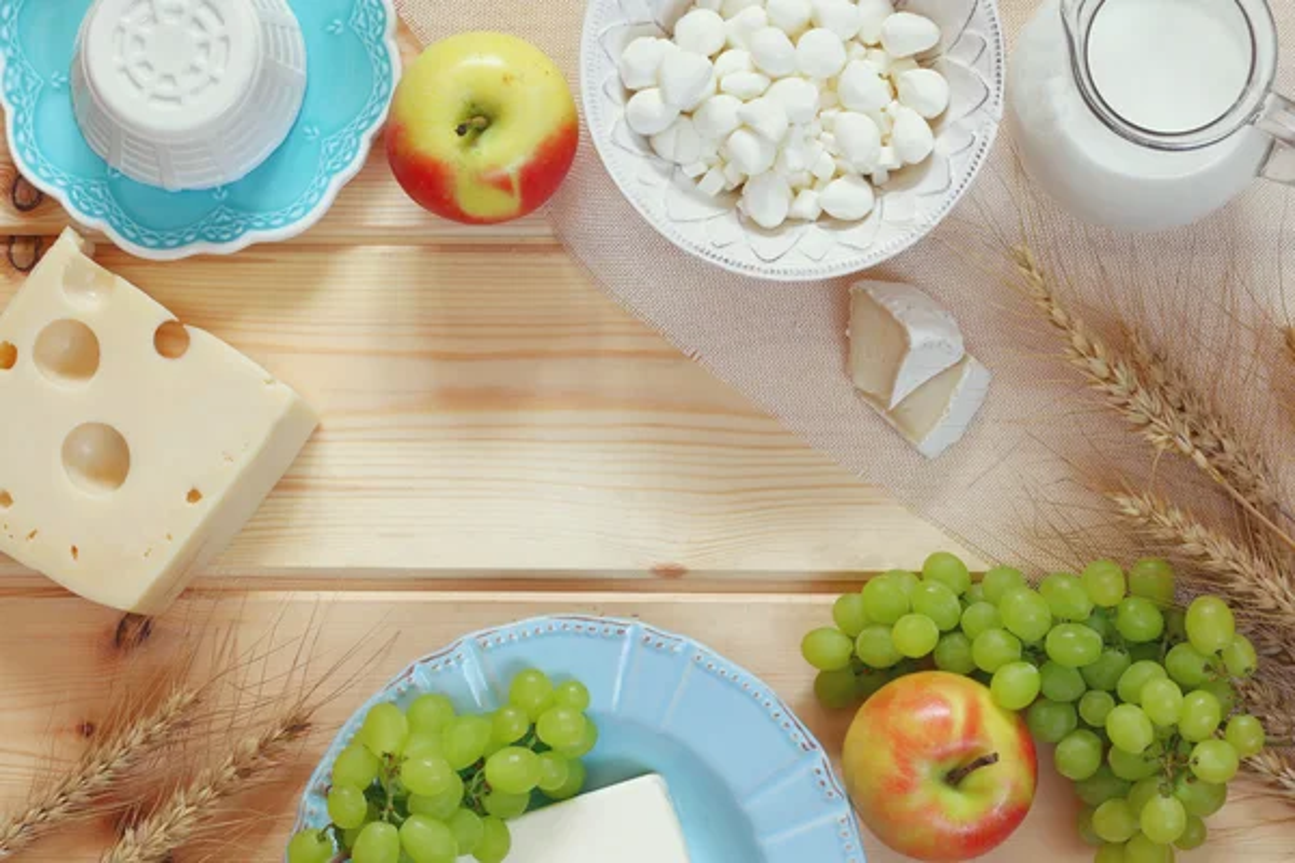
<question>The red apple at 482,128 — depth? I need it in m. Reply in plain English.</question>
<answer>The camera is separated from the red apple at 482,128 by 0.890 m.</answer>
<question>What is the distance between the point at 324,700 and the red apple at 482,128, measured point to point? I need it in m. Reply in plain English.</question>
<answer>A straight line from the point at 324,700 to the red apple at 482,128 would be 0.242 m long.</answer>
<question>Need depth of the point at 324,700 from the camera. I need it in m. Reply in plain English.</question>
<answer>The point at 324,700 sits 0.933 m from the camera.</answer>
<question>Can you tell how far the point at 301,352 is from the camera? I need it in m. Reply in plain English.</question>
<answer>Relative to the camera, the point at 301,352 sits at a depth of 0.939 m.</answer>
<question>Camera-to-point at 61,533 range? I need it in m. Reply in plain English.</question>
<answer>The distance from the camera to the point at 61,533 is 0.916 m.</answer>
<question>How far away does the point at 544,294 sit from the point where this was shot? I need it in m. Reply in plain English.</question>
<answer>Relative to the camera, the point at 544,294 sits at a depth of 0.937 m.</answer>
